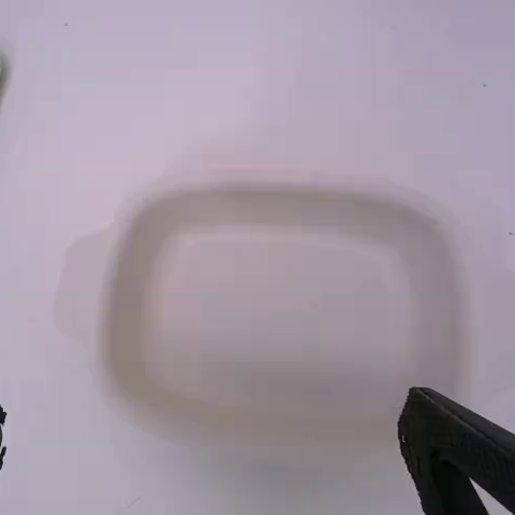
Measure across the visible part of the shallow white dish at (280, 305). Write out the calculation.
Actual size ~ 18.4 cm
Opposite edges: (108, 291), (462, 328)
Apparent size = sqrt((462 - 108)**2 + (328 - 291)**2) = 356 px
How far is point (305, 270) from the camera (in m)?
0.256
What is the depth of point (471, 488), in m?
0.080
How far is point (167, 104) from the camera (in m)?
0.307
